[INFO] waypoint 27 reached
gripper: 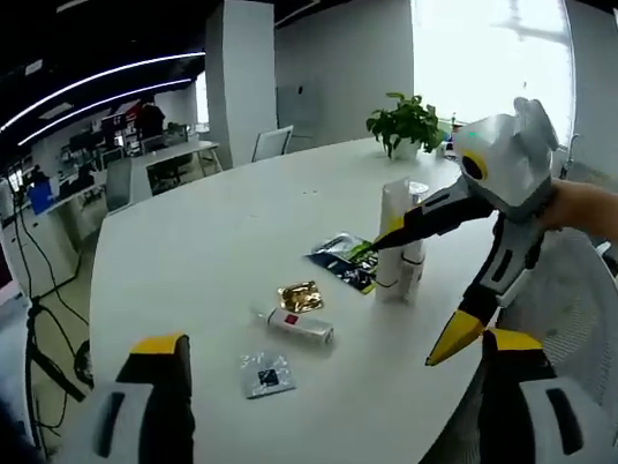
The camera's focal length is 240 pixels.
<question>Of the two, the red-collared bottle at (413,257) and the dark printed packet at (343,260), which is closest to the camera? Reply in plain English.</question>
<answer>Out of the red-collared bottle at (413,257) and the dark printed packet at (343,260), closest to the camera is the red-collared bottle.</answer>
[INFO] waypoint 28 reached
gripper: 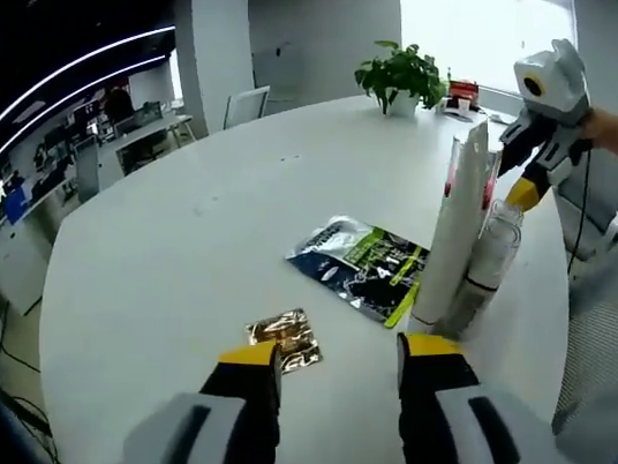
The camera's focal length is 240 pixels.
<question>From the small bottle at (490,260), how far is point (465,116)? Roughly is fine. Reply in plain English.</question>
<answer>The estimated distance from point (465,116) to the small bottle at (490,260) is 122 centimetres.</answer>
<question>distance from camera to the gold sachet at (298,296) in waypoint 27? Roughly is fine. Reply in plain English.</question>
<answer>The camera is separated from the gold sachet at (298,296) in waypoint 27 by 38 centimetres.</answer>
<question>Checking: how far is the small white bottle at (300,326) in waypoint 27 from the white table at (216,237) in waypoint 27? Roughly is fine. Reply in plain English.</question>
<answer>The real-world distance between the small white bottle at (300,326) in waypoint 27 and the white table at (216,237) in waypoint 27 is approximately 36 centimetres.</answer>
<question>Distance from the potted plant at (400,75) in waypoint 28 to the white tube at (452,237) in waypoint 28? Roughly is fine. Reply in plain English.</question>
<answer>Going straight from the white tube at (452,237) in waypoint 28 to the potted plant at (400,75) in waypoint 28 covers 88 centimetres.</answer>
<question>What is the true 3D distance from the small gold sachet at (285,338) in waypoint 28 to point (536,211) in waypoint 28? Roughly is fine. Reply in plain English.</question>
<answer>The estimated distance from point (536,211) in waypoint 28 to the small gold sachet at (285,338) in waypoint 28 is 47 centimetres.</answer>
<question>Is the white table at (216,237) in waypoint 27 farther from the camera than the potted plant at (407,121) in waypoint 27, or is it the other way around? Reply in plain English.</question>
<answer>Looking at the white table at (216,237) in waypoint 27 and the potted plant at (407,121) in waypoint 27, the one further back is the potted plant.</answer>
